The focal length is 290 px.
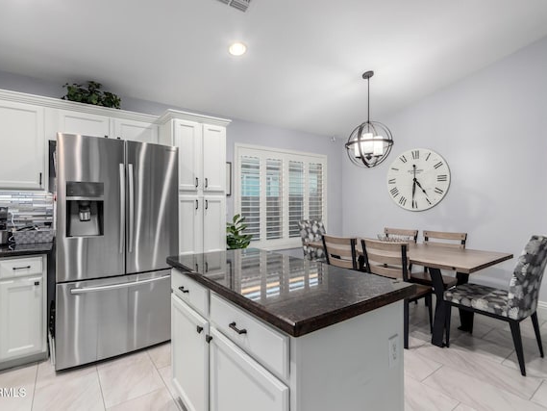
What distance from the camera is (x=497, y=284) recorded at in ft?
12.2

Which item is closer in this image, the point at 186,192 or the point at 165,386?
the point at 165,386

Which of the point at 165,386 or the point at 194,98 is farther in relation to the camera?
the point at 194,98

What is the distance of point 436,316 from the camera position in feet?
8.98

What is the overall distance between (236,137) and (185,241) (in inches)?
75.4

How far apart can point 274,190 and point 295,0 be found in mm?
2767

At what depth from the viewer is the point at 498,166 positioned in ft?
12.1

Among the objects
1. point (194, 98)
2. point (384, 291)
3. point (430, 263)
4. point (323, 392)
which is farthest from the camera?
point (194, 98)

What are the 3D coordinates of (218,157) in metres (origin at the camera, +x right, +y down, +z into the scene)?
(-0.64, -0.56, 3.32)

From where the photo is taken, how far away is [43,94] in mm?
2838

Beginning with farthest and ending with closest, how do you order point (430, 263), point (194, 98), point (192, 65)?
point (194, 98) → point (192, 65) → point (430, 263)

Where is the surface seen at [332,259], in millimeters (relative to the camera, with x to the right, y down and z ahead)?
(626, 578, 3116)

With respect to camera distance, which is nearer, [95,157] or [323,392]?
[323,392]

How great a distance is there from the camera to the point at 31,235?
2.51 m

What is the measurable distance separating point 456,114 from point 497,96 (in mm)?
467

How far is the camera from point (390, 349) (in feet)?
4.09

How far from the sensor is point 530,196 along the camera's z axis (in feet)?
11.3

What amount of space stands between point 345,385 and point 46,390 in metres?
2.20

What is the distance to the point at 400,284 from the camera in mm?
1348

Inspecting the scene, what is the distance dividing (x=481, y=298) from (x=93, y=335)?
3267 mm

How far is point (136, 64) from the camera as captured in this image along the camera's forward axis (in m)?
2.83

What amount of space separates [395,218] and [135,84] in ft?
13.7

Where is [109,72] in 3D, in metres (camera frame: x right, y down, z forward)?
(-1.67, -1.35, 2.87)
